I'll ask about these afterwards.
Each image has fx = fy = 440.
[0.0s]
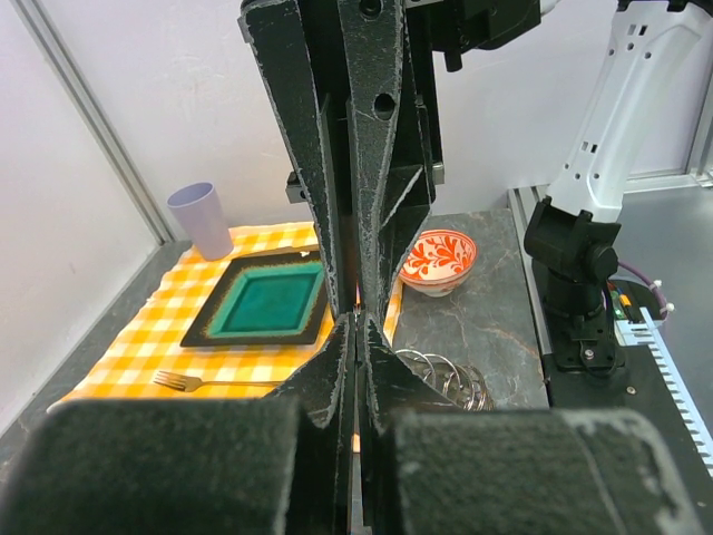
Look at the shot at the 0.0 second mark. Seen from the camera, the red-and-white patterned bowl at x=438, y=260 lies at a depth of 65 centimeters.
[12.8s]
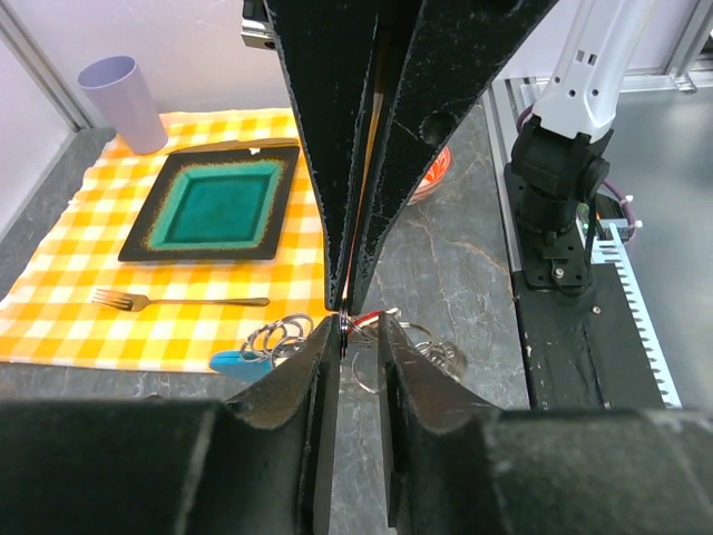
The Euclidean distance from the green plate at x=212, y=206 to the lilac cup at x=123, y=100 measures 21 centimeters.
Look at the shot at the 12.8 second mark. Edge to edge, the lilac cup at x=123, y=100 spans 8 centimeters.
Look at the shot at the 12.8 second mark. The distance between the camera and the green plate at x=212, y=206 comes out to 60 centimeters.
